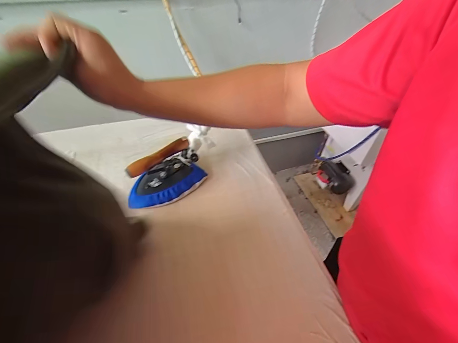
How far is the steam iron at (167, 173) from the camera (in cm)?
61.1
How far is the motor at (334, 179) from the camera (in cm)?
158.0
